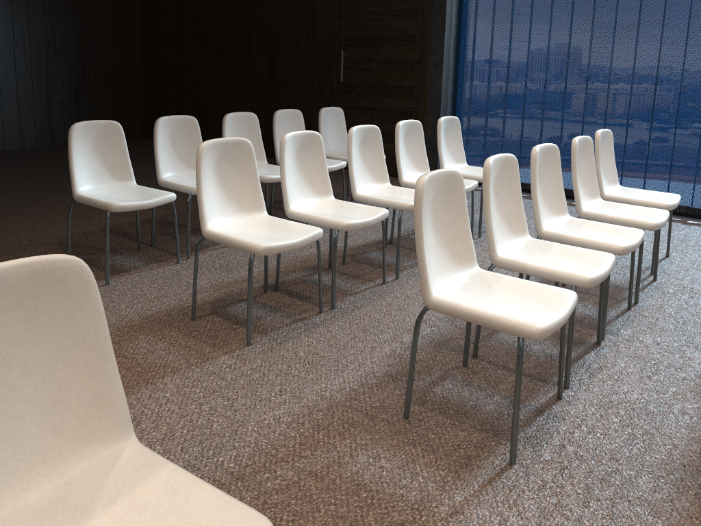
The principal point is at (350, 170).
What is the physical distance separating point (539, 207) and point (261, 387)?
170 centimetres

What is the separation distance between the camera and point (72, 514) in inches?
43.8

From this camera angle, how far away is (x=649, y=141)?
560 centimetres

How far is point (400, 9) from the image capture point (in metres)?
6.80

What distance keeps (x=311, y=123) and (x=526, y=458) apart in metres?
6.04

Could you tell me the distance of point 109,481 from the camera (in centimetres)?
119

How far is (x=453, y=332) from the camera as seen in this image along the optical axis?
2976 mm

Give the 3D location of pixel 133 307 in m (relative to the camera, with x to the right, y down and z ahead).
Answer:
(-1.14, 0.72, 3.16)

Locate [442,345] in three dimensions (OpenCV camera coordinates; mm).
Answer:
(435, 827, 2832)

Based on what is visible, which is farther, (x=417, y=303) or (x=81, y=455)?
(x=417, y=303)

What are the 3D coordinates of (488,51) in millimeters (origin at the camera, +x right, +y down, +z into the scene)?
(1488, -1286, 6470)

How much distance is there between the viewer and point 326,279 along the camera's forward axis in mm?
3652

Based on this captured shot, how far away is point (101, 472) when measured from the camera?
47.5 inches

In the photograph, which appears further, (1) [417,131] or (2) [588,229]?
(1) [417,131]

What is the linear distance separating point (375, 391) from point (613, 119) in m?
4.37

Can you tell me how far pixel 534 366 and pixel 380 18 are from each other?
511cm

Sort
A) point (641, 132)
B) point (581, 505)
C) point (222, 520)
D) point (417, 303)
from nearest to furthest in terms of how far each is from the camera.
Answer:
point (222, 520) < point (581, 505) < point (417, 303) < point (641, 132)

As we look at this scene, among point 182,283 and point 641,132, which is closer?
point 182,283

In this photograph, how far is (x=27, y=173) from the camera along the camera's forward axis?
21.8 feet

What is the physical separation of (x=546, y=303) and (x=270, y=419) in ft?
3.59

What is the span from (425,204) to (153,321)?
160cm

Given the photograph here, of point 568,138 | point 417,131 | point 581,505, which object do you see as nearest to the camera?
point 581,505

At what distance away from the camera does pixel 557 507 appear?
180 cm
